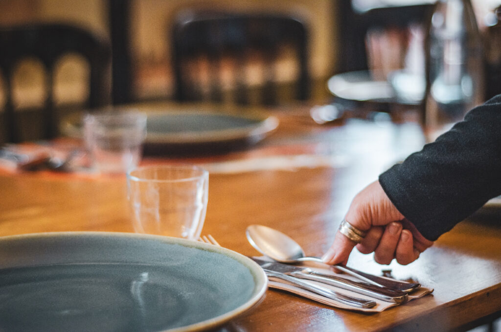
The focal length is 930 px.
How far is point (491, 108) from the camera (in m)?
0.93
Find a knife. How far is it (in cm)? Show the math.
Pixel: (334, 281)
Endpoints: (250, 257), (406, 299)
Size in the image = sqrt((406 - 250)^2 + (299 - 257)^2) = 162 px
Physical size ≈ 14.8 cm
Distance = focal length * physical size / size in the image = 930 * 14.8 / 162 = 85.0 cm
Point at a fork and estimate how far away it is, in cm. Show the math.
Pixel: (305, 284)
Endpoints: (198, 239), (373, 306)
Size in the image = sqrt((373 - 198)^2 + (306 - 239)^2) = 187 px
Physical size ≈ 16.7 cm
Distance = focal length * physical size / size in the image = 930 * 16.7 / 187 = 83.1 cm
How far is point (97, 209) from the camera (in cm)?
115.7
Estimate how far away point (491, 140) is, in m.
0.92
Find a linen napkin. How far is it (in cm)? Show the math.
Pixel: (336, 304)
Endpoints: (269, 284), (431, 292)
Size in the image = sqrt((431 - 269)^2 + (292 - 284)^2) = 162 px
Physical size ≈ 14.6 cm
Distance = focal length * physical size / size in the image = 930 * 14.6 / 162 = 83.8 cm
